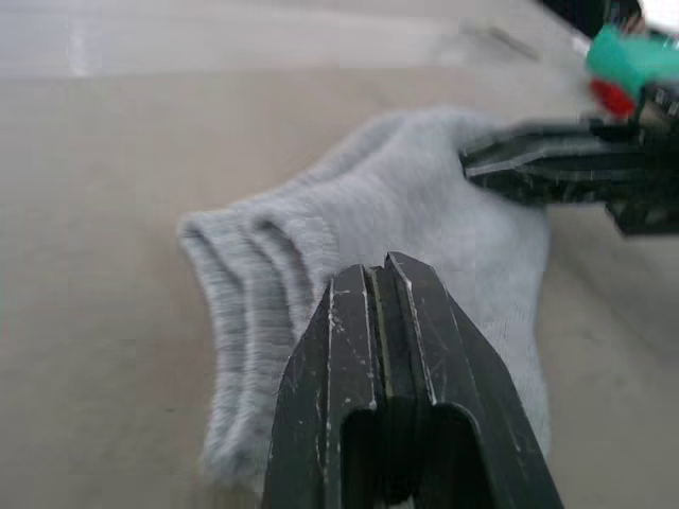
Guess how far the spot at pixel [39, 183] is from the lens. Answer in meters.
~0.109 m
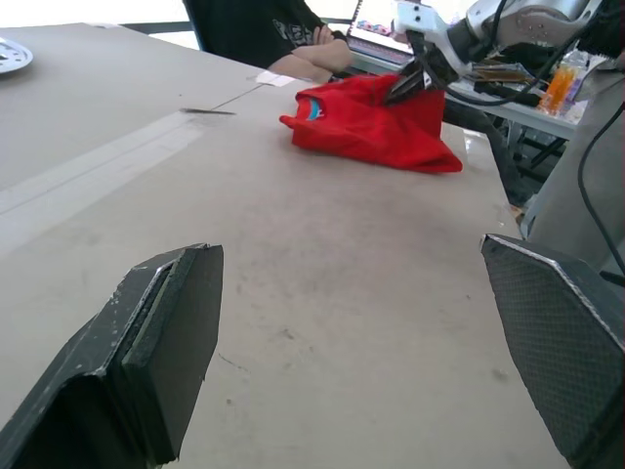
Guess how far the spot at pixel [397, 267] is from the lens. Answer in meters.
~0.293 m
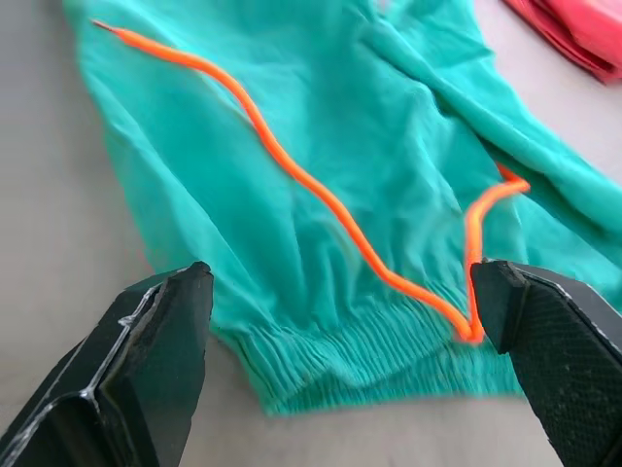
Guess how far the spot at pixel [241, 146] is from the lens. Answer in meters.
~0.163 m
